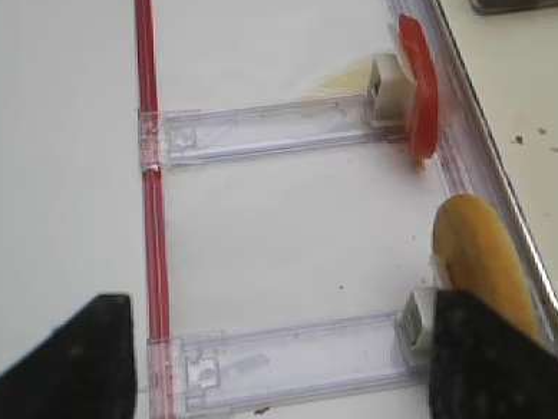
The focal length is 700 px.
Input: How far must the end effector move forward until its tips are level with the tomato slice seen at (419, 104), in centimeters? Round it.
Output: 24 centimeters
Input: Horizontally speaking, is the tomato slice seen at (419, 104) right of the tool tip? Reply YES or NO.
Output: YES
